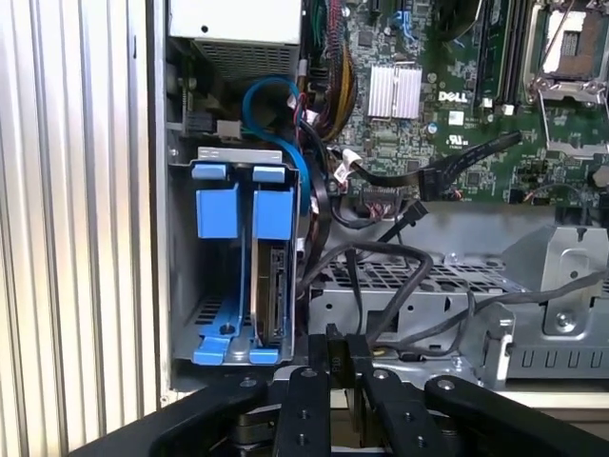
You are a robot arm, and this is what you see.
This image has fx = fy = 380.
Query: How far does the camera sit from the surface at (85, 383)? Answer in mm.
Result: 375
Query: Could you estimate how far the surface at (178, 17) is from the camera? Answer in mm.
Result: 175
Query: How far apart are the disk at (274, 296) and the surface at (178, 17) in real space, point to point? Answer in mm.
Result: 150
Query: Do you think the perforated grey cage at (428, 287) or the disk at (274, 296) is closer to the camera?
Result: disk
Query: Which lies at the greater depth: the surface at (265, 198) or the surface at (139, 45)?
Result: surface at (139, 45)
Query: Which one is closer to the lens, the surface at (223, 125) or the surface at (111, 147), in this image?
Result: surface at (223, 125)
